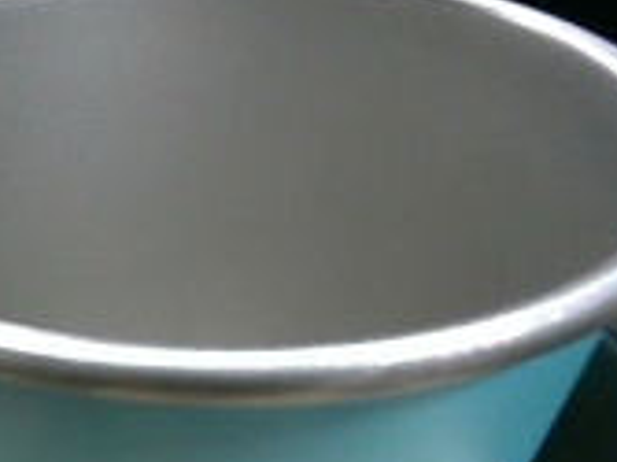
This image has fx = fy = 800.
Query: Does point [208, 134] fall at a range of less than 28 centimetres from the camera? Return a boolean.
Result: True
Query: Does point [607, 9] fall at a range of less than 200 centimetres from the camera? Return a boolean.
Result: True
Query: Does point [108, 157] fall at a range of less than 20 centimetres from the camera? Return a boolean.
Result: True
Query: Does point [611, 393] fall at a range of less than 4 centimetres from the camera? Return a boolean.
Result: False
Query: Does point [108, 367] fall at a range of less than 10 centimetres from the camera? Return a boolean.
Result: True
